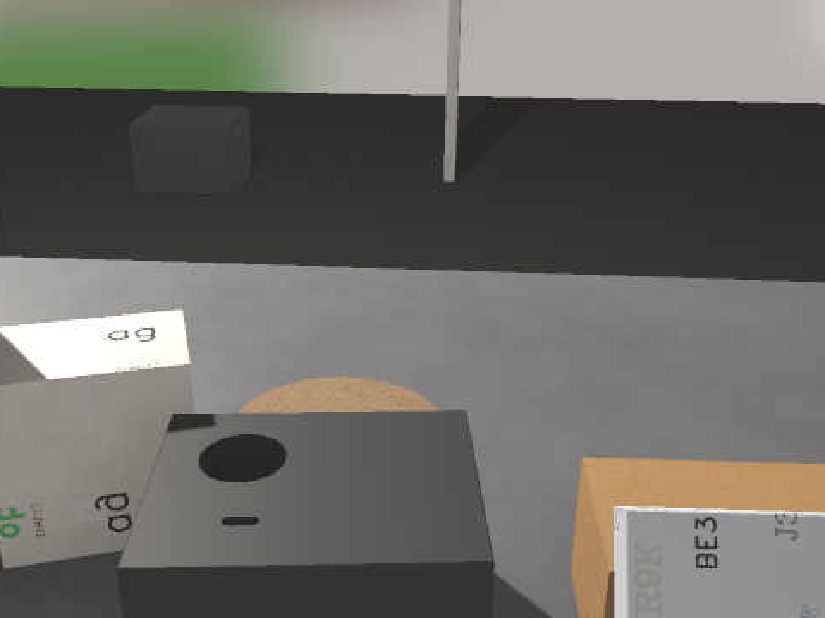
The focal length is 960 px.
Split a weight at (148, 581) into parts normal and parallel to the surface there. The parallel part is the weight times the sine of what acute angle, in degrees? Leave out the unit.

90

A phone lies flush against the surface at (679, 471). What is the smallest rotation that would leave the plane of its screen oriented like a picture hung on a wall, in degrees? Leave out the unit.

90

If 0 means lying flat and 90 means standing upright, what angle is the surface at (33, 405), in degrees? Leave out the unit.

90

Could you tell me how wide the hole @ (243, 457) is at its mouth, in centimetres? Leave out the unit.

2.7

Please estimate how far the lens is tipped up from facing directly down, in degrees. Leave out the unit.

66

